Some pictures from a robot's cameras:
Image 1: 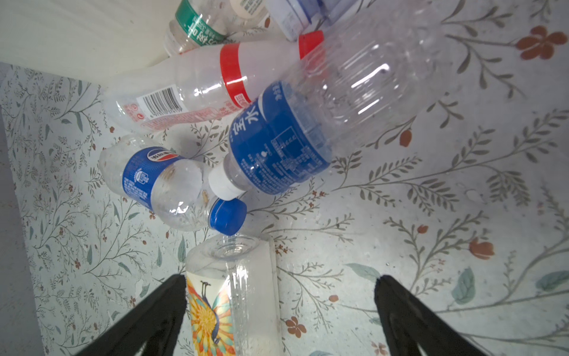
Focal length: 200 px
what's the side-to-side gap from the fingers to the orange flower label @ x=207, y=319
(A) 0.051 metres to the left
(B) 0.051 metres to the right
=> A
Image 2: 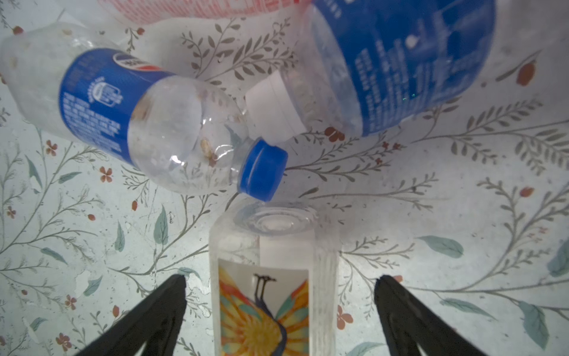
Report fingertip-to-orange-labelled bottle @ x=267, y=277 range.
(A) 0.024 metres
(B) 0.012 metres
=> A
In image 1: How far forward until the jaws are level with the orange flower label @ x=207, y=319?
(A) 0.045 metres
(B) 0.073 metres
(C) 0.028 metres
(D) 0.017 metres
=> D
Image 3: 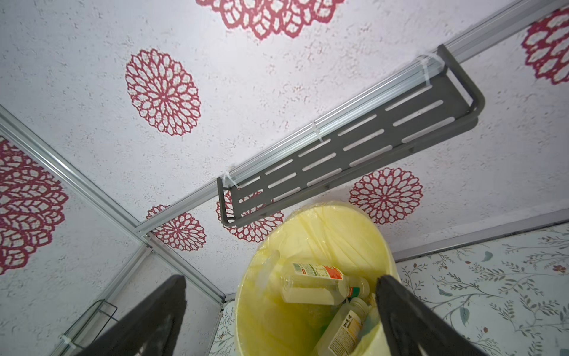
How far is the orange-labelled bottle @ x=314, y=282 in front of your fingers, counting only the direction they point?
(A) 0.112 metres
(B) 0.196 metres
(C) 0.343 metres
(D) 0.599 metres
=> B
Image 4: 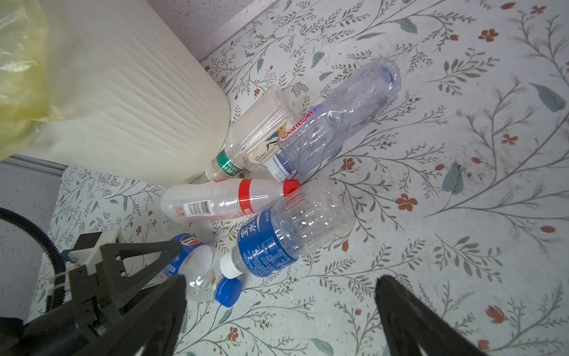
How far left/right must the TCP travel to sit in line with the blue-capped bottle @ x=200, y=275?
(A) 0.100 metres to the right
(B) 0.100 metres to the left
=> B
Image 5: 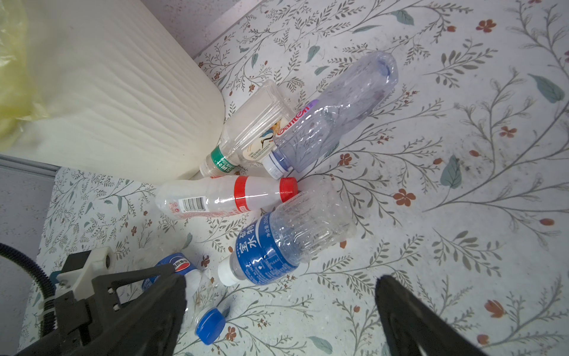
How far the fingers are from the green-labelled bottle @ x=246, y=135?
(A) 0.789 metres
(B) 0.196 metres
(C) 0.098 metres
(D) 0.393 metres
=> B
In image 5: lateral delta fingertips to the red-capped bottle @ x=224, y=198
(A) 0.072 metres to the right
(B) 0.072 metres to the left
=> B
